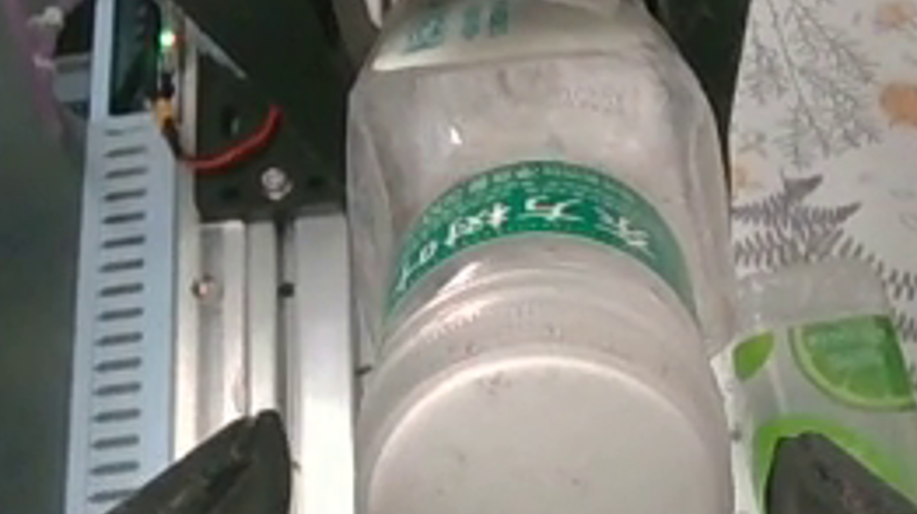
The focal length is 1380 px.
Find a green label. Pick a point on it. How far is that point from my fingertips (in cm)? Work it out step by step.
Where the fingertips would meet: at (526, 458), depth ≈ 14.9 cm
Green label: at (561, 201), depth ≈ 17.5 cm
Forward = object depth - fingertip depth = 17.5 - 14.9 = 2.6 cm
Right of the fingertips ≈ 0.4 cm
Down from the fingertips ≈ -2.9 cm
Straight-line distance = √(forward² + right² + down²) = √(2.6² + 0.4² + (-2.9)²) = 3.9 cm
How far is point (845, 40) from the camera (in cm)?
58.3
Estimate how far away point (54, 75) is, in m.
0.60
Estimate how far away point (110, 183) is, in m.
0.58
